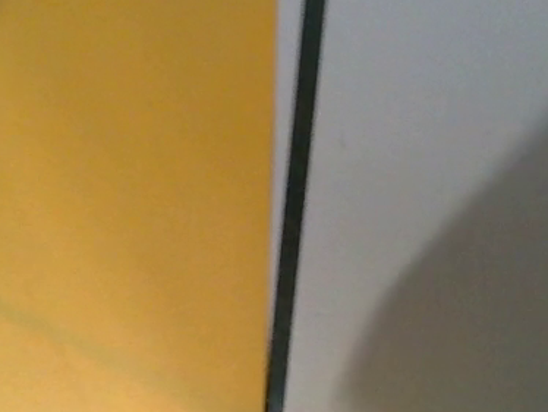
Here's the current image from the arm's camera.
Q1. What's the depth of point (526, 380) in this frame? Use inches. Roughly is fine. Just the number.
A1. 3

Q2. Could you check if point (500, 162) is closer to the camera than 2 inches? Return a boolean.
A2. false

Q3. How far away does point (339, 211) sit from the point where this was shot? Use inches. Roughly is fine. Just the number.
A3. 3

